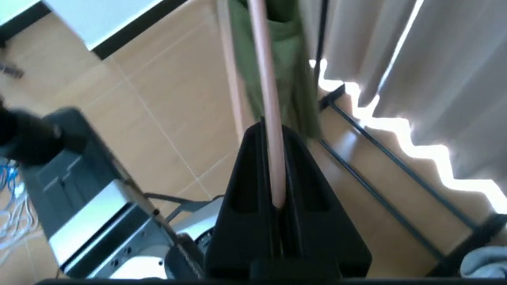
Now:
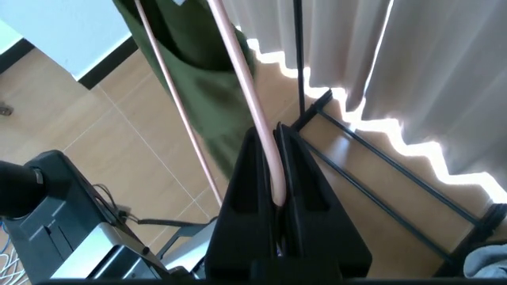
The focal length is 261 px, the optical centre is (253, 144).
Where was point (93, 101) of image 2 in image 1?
[104, 73]
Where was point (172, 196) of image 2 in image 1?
[175, 173]
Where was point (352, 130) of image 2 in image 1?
[362, 126]
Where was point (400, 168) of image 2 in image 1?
[406, 168]
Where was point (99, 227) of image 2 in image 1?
[113, 183]
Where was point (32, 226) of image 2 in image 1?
[48, 177]
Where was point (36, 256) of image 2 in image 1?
[49, 206]
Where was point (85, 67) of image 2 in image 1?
[101, 37]
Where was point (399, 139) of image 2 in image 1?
[408, 140]
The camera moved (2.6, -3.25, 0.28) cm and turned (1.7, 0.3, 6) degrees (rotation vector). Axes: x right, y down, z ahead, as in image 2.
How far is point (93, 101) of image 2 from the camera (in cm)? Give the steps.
In image 1: (104, 73)
Lens distortion: small
With the camera's turn undone = (104, 73) rotated by (-1.7, -0.3, -6) degrees = (97, 97)
Disparity in x = 97 - 93 = 4 px, too small to triangulate
Depth ≈ 161.8 cm
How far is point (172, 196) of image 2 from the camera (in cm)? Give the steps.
In image 1: (175, 173)
Lens distortion: small
With the camera's turn undone = (175, 173) rotated by (-1.7, -0.3, -6) degrees = (177, 189)
Disparity in y = 189 - 196 = -7 px, too small to triangulate
Depth ≈ 124.0 cm
